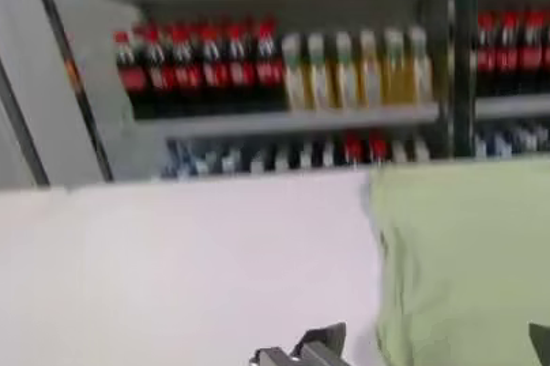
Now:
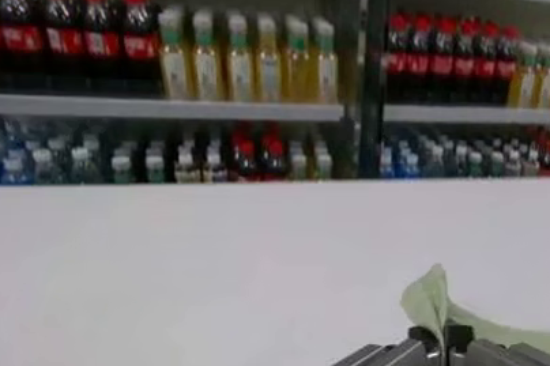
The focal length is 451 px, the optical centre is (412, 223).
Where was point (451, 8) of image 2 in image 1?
[541, 1]
